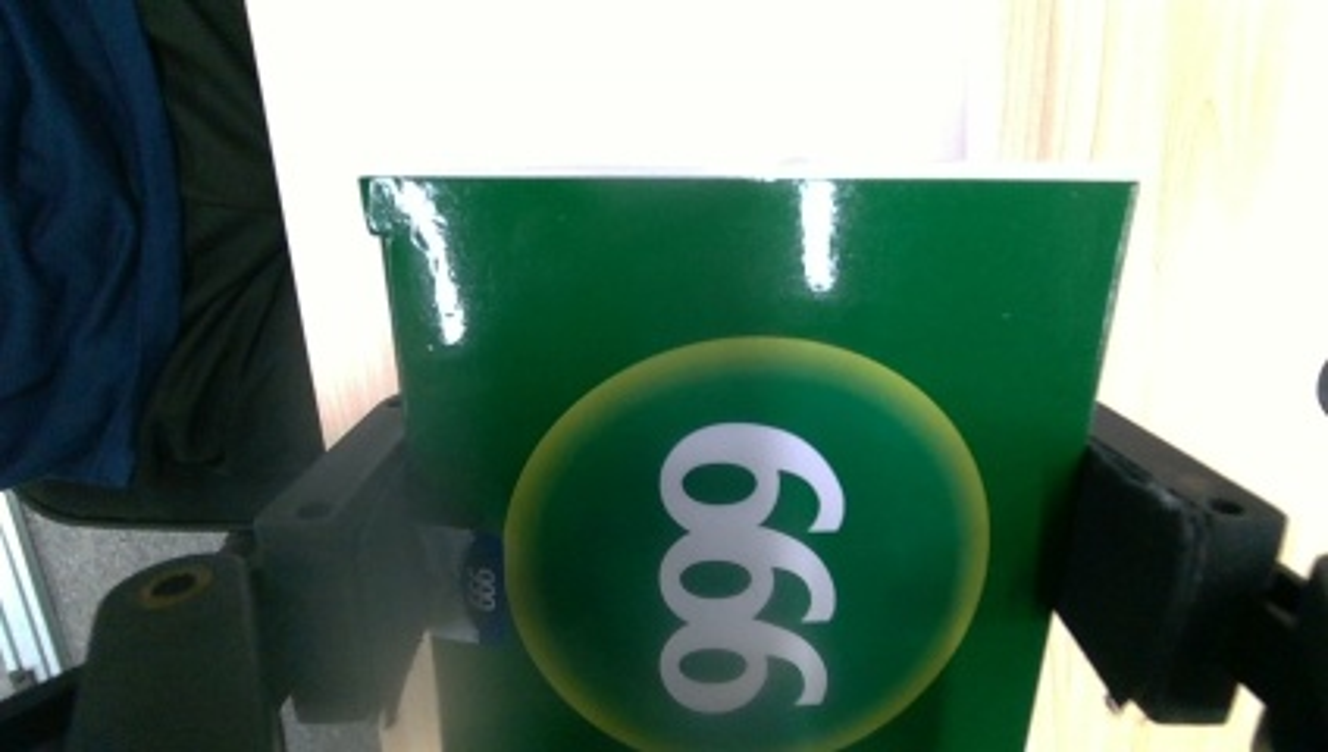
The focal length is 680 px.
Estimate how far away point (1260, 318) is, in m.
0.32
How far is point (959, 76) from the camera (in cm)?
29.8
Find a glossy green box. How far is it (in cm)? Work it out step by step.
Position in the image: (750, 377)
Edges: (415, 463), (1075, 463)
Apparent size = 1075 - 415 = 660 px
True size ~ 7.5 cm
Distance = focal length * true size / apparent size = 680 * 7.5 / 660 = 7.7 cm
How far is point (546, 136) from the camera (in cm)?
30.1
